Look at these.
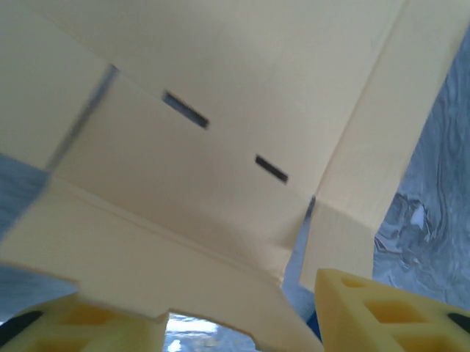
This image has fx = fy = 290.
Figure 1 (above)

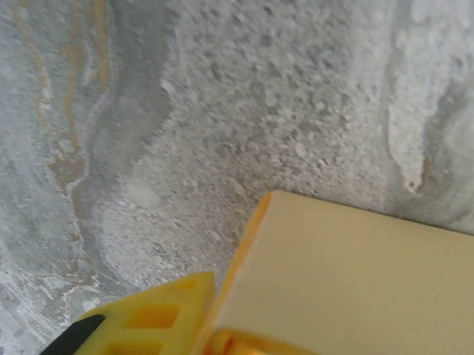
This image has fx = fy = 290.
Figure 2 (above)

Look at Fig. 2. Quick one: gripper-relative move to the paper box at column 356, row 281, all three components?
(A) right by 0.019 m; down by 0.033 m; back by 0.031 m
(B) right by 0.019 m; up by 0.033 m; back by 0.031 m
B
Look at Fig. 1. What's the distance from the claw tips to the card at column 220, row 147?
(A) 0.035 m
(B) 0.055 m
B
